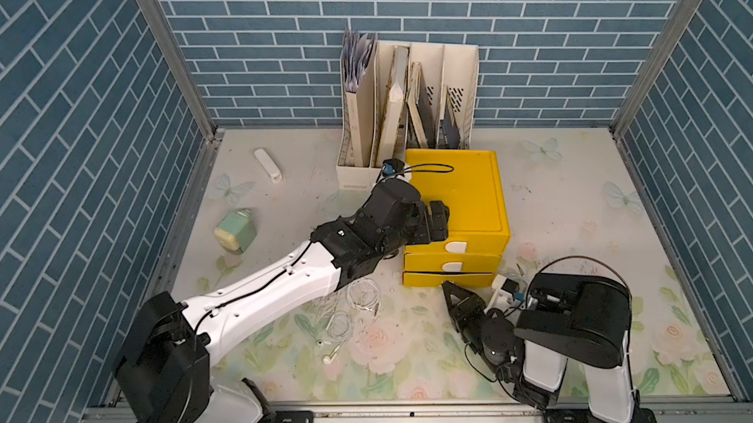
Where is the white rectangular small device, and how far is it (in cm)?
(275, 174), 109.5 cm
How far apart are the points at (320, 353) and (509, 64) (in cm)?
81.7
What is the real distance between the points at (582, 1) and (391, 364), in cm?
88.9
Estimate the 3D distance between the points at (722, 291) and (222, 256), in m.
1.070
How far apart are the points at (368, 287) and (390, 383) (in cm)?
19.4
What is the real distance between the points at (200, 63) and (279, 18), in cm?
26.5
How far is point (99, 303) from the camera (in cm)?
81.1
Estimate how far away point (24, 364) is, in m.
0.645
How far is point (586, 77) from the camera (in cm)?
113.9
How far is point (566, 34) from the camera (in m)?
1.044
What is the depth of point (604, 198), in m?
1.091
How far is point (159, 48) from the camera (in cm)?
102.9
